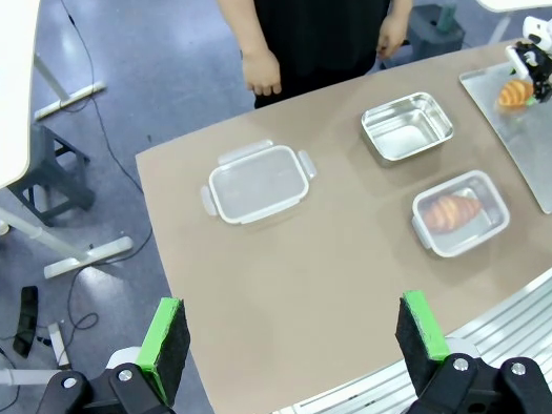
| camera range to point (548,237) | 0.698 m |
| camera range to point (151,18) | 2.200 m |
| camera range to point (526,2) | 0.995 m |
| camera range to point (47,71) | 1.721 m |
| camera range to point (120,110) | 1.951 m |
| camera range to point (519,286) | 0.665 m |
